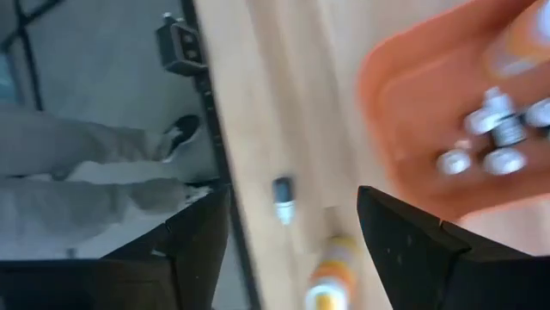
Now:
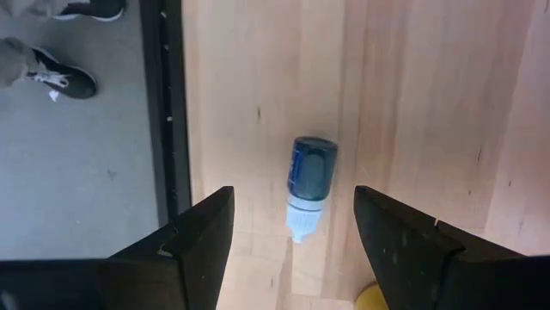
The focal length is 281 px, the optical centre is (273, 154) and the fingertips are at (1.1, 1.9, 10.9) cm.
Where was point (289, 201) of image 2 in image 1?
[275, 205]
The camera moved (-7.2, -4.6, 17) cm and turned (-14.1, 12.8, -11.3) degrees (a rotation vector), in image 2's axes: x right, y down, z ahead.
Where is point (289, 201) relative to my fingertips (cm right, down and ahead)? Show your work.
Same point in image 1: (275, 205)
Lens distortion: small
Corrected for the turn = (275, 205) rotated by (14.1, -12.8, 11.3) degrees = (208, 129)
Disparity in x = 208 - 289 = -81 px
Pixels from centre = 208 - 273 = -65 px
Depth = (focal length · move right - pixels from centre · move ahead) / disparity = (281 · (-7.2) - (-65) · 17) / (-81) = (-2023.2 - (-1105)) / (-81) = -918.2 / (-81) = 11.3 cm
Right of the camera = (x - centre x) · depth / focal length = (289 - 273) · 11.3 / 281 = 0.6 cm
Down from the camera = (y - centre y) · depth / focal length = (201 - 154) · 11.3 / 281 = 1.9 cm
From the fingertips = (right, down, depth) - fingertips = (0.6, 1.9, 11.3) - (1.1, 1.9, 10.9) = (-0.5, 0.0, 0.4) cm
Would the fingertips close on that exact spot? yes
